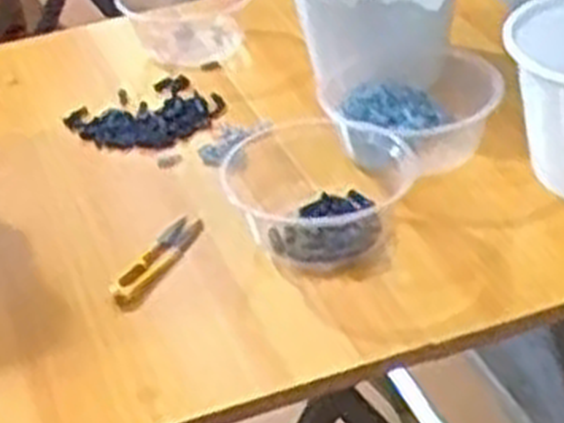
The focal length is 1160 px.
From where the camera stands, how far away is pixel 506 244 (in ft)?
2.806

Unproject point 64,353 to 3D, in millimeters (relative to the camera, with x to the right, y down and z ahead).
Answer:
(-150, 97, 798)

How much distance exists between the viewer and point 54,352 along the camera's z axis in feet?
2.647

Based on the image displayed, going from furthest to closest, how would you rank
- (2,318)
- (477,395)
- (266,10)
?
(477,395) → (266,10) → (2,318)

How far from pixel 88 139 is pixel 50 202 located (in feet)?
0.338

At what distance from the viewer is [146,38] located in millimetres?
1192

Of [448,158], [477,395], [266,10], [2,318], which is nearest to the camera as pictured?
[2,318]

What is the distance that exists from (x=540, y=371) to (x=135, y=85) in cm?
56.4

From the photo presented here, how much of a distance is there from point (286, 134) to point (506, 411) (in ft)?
2.187

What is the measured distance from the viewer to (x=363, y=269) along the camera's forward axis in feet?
2.802

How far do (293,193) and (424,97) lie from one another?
0.152 metres

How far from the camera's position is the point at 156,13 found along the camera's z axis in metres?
1.223

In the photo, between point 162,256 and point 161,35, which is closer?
point 162,256

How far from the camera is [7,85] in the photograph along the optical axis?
118.6cm

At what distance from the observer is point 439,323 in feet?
2.568

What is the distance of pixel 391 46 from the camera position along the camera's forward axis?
97.5cm

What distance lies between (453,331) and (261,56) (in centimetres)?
45.2

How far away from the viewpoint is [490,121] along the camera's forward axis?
93.6 cm

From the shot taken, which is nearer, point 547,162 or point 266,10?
point 547,162

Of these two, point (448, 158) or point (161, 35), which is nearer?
point (448, 158)

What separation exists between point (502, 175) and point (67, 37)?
0.544m

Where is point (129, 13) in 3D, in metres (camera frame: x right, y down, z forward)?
(-0.164, -0.212, 1.235)

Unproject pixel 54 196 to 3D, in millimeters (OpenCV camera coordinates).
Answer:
(-194, -13, 989)
